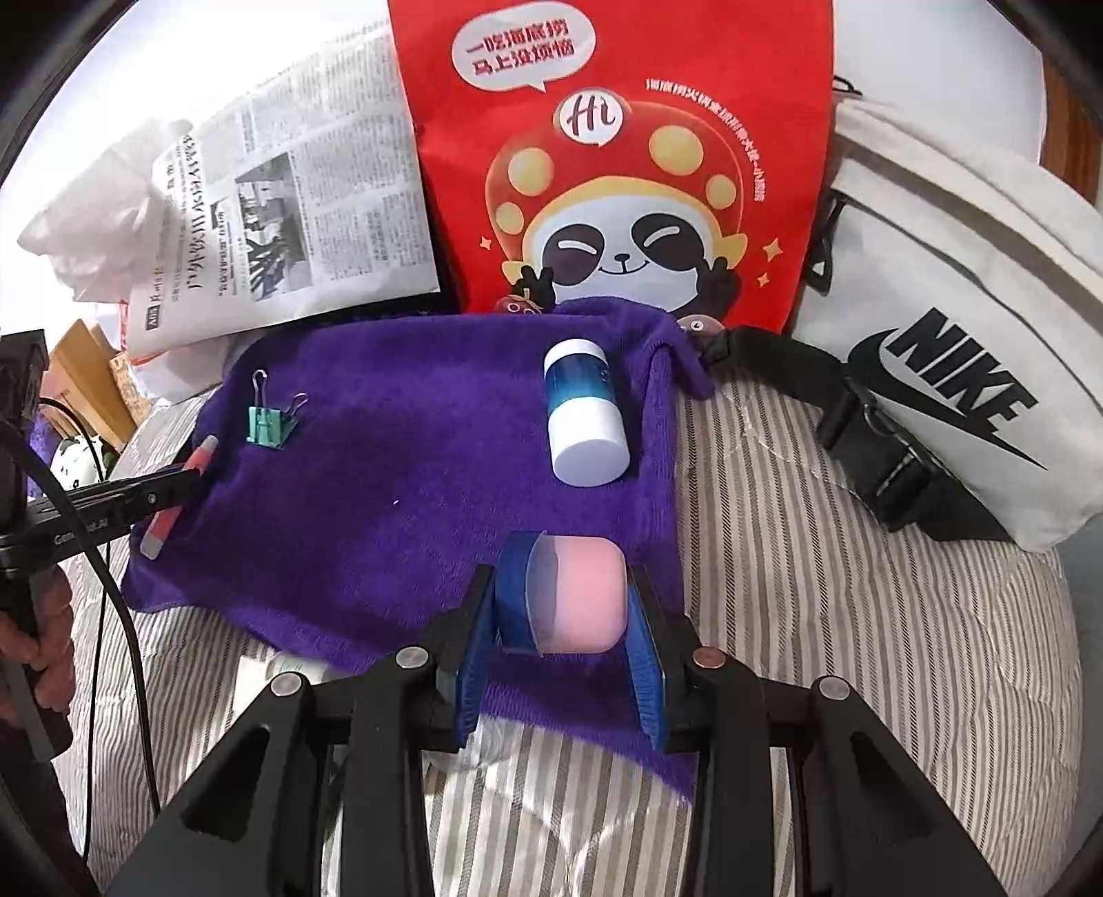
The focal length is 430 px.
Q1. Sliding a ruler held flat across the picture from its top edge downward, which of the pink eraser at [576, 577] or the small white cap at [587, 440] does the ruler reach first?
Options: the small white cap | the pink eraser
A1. the small white cap

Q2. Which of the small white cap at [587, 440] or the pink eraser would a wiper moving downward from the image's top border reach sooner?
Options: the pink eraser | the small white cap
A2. the small white cap

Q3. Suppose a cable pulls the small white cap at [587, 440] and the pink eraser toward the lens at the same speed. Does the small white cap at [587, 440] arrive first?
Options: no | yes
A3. no

